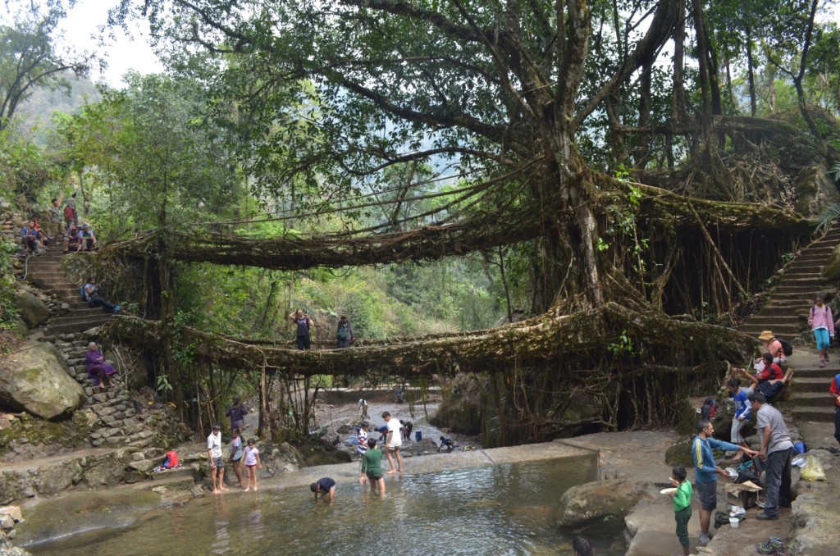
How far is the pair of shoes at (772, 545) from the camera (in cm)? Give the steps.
Edges: (756, 547), (784, 547)
Actual size ≈ 23.7 cm
Size in the image = 784 - 756 = 28 px
Focal length ≈ 630 px
Distance from the camera = focal length × actual size / size in the image = 630 × 23.7 / 28 = 533.2 cm
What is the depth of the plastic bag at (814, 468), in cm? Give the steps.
Edges: (812, 455), (812, 481)
Actual size ≈ 26.4 cm
Size in the image = 481 - 455 = 26 px
Distance from the camera = focal length × actual size / size in the image = 630 × 26.4 / 26 = 639.7 cm
